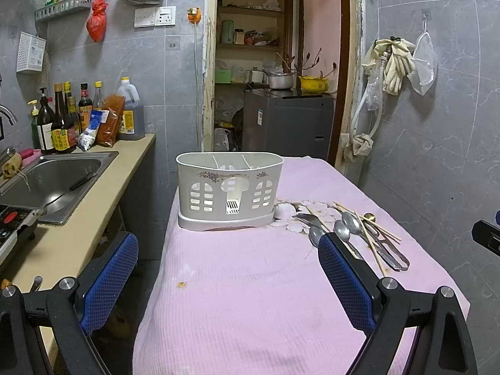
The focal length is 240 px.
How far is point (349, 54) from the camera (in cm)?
96.4
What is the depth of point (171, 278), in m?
0.315
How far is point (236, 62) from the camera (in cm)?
214.0
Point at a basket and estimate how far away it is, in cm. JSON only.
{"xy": [224, 189], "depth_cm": 38.8}
